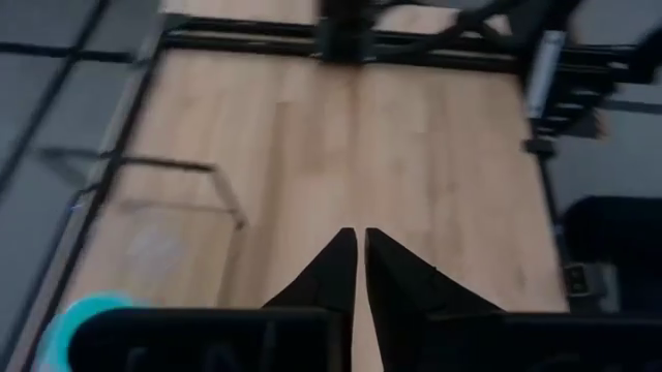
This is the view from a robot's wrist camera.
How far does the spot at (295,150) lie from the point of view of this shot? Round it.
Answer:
about 60 cm
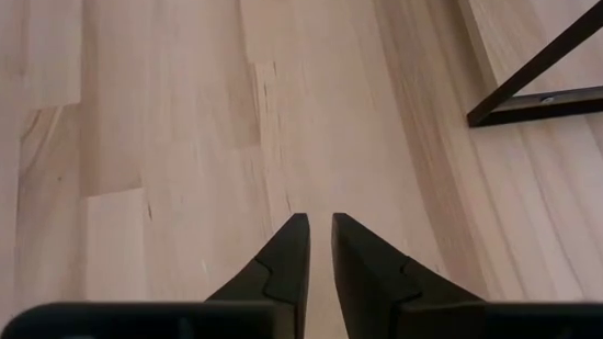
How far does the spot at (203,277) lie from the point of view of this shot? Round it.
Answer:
about 24 cm
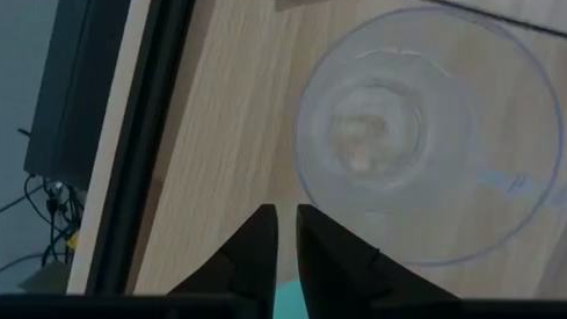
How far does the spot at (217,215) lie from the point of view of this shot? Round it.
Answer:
about 20 cm
